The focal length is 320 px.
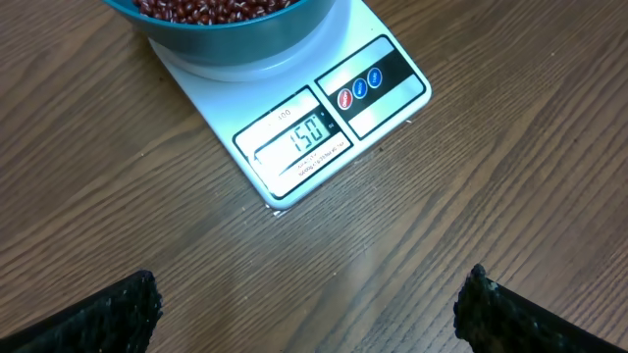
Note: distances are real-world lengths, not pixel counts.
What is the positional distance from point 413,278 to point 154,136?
0.218 metres

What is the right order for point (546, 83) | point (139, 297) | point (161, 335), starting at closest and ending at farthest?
point (139, 297), point (161, 335), point (546, 83)

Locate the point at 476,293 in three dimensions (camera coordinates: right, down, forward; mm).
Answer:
(47, 34, 92)

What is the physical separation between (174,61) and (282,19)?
0.109 meters

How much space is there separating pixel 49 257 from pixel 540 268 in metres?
0.348

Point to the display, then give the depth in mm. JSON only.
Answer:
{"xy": [299, 137], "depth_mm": 226}

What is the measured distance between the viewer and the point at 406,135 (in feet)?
0.814

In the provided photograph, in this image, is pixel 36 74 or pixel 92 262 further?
pixel 36 74

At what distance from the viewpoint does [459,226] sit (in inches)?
9.22

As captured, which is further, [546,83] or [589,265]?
[546,83]

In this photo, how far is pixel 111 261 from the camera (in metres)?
0.220

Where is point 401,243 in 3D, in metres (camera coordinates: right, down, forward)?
(0.062, 0.048, 0.230)

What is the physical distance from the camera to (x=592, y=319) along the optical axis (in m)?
0.223

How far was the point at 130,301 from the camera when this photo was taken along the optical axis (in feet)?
0.271

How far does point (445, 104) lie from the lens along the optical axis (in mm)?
255

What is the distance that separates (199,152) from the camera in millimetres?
239

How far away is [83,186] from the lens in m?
0.230

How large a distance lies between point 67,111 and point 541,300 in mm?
378
